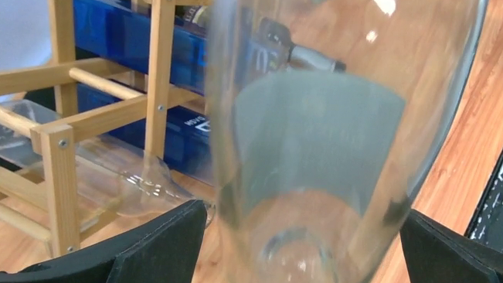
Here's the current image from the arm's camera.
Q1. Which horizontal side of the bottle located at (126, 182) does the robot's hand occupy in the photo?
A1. right

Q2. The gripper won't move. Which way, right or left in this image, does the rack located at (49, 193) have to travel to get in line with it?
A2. right

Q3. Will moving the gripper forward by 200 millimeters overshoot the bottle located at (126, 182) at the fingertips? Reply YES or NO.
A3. YES

